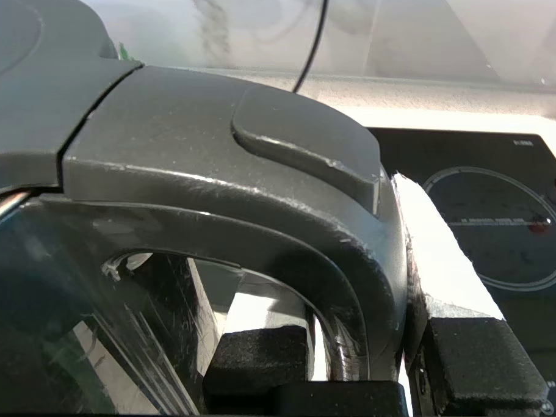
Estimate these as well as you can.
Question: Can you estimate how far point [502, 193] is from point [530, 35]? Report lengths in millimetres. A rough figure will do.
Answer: Going straight from point [530, 35] to point [502, 193] covers 246 mm.

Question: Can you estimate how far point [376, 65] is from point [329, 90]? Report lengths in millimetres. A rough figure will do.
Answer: Going straight from point [329, 90] to point [376, 65] covers 78 mm.

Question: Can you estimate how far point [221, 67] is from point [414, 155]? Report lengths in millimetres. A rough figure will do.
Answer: Going straight from point [414, 155] to point [221, 67] covers 306 mm.

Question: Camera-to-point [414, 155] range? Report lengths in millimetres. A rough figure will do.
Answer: The z-distance from the camera to point [414, 155] is 571 mm.

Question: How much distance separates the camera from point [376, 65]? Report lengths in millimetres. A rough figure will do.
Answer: The depth of point [376, 65] is 580 mm.

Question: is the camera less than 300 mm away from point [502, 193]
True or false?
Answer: false

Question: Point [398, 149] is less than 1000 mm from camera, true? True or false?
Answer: true

